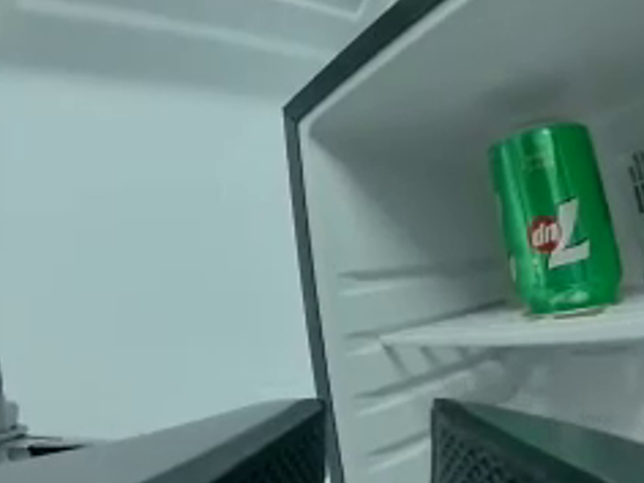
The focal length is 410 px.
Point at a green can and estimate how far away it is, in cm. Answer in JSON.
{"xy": [558, 230], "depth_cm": 21.5}
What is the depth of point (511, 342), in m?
0.192
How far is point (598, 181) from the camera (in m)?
0.226
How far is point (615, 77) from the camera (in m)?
0.253
